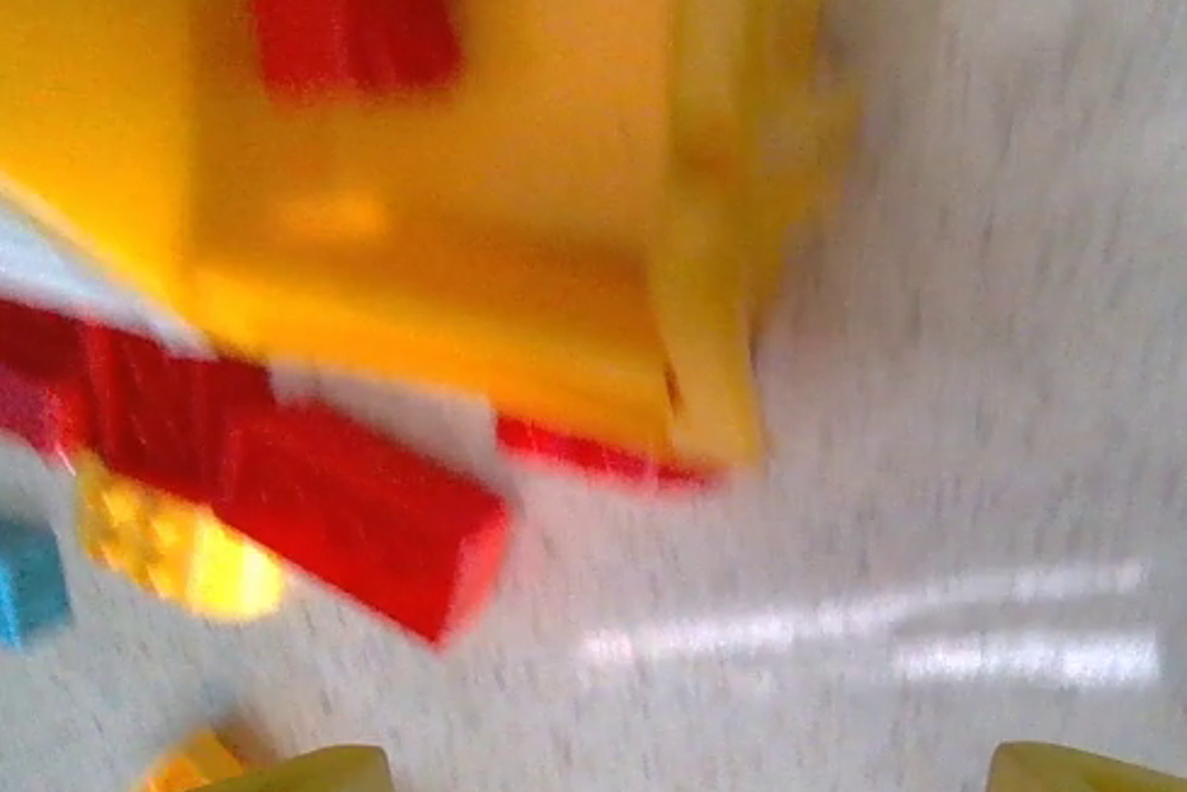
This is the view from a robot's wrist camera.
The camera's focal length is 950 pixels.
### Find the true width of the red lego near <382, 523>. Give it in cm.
3.5

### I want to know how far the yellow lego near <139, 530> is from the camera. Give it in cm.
24.2

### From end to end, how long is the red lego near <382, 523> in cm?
6.7

